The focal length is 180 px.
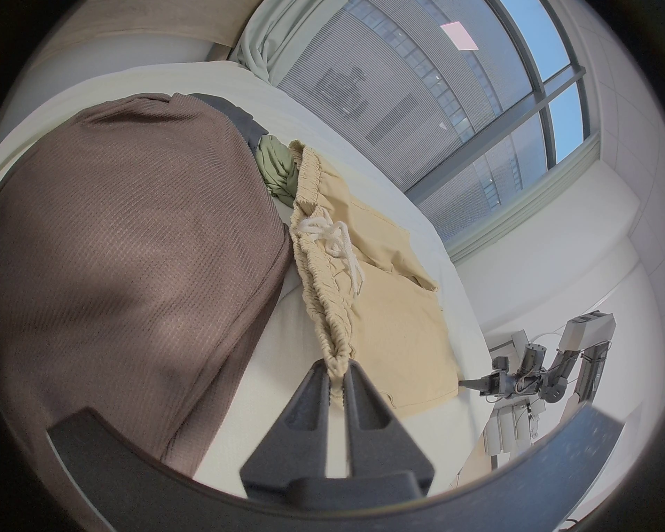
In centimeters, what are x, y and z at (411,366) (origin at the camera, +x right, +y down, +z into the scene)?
(11.4, 14.5, 22.9)

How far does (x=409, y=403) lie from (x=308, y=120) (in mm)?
900

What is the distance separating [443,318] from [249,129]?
1.833 ft

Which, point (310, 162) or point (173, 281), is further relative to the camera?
point (310, 162)

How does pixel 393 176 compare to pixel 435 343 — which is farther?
pixel 393 176

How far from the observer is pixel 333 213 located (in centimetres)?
22.1

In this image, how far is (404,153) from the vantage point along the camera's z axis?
118.9 centimetres

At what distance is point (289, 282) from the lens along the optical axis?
18.2cm

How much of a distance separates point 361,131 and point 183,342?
1.405 meters

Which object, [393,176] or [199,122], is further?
[393,176]

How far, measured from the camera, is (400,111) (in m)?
0.933

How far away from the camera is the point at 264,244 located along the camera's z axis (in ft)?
0.473

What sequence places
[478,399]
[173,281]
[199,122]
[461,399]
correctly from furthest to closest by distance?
[478,399], [461,399], [199,122], [173,281]

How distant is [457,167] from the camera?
1129 mm

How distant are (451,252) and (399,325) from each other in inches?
75.49

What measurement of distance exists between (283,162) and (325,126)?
2.573ft

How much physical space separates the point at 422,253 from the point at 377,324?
0.509 meters

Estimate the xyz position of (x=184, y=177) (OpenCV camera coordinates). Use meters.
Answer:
(-0.110, -0.067, 0.103)

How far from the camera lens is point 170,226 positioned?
3.45 inches

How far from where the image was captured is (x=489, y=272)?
1678 millimetres

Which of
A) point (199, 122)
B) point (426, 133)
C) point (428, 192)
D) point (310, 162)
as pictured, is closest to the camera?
point (199, 122)

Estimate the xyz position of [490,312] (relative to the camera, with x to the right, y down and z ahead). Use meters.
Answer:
(1.867, 0.550, 1.672)

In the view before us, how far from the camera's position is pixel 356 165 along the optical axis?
2.195ft
